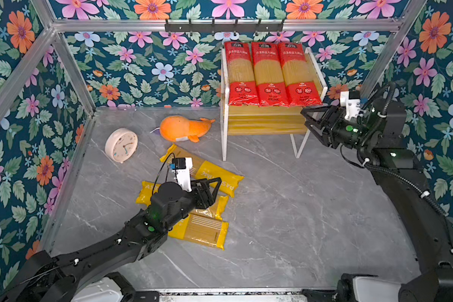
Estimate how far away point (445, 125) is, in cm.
80.2
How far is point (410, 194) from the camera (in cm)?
48.8
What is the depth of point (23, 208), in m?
0.850
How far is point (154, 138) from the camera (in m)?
1.123
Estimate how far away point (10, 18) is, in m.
0.791
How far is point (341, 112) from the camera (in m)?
0.649
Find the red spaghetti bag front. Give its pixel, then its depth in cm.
(243, 91), 77.2 cm
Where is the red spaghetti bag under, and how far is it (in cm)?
(268, 65), 85.0 cm
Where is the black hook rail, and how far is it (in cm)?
(189, 28), 93.3 cm
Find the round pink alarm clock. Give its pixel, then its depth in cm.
(122, 144), 101.7 cm
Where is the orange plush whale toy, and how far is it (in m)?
(173, 128), 1.075 m
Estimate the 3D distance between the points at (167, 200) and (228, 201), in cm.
37.7
